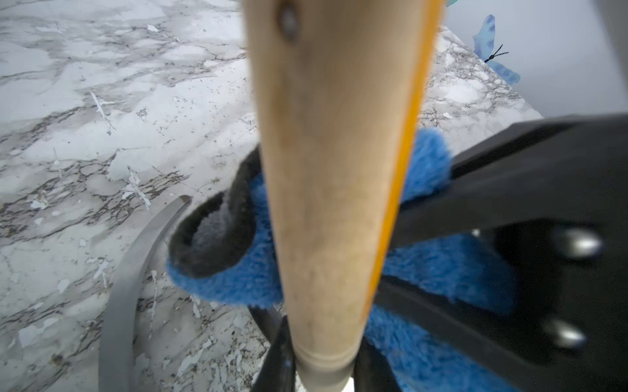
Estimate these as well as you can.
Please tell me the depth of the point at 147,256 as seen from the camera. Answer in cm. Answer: It's 15.4 centimetres away.
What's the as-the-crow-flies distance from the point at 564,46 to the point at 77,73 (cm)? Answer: Roughly 70.5 centimetres.
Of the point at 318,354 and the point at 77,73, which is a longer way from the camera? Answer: That's the point at 77,73.
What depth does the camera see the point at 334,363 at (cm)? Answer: The point at 334,363 sits about 6.8 centimetres away.
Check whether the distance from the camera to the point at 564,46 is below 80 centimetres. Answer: Yes.
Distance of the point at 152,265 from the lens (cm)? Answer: About 15.3 centimetres from the camera.
